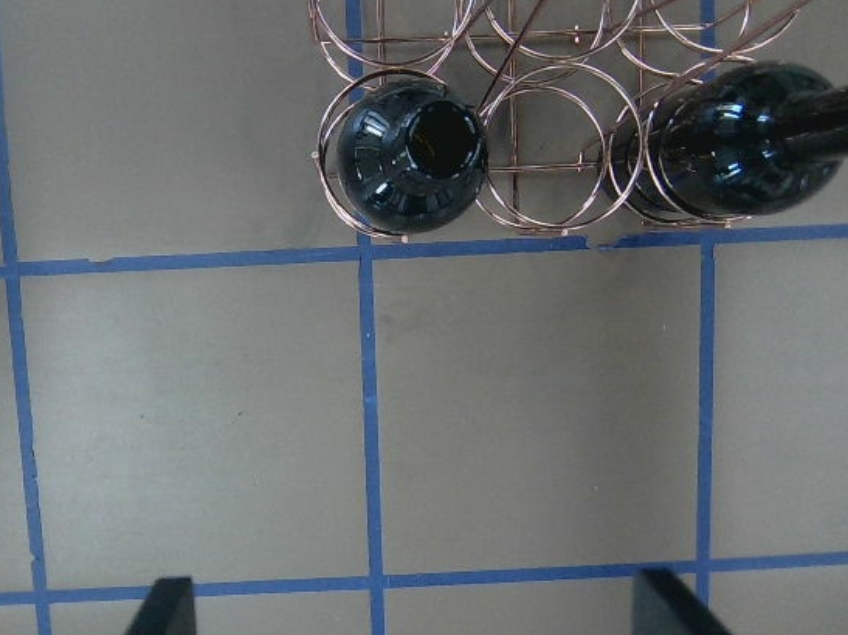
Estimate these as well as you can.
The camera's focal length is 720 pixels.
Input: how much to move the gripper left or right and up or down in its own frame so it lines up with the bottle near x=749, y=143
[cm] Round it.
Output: 16 cm right, 12 cm up
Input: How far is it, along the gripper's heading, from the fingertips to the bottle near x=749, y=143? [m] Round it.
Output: approximately 0.17 m
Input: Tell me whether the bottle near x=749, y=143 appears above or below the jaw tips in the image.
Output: above
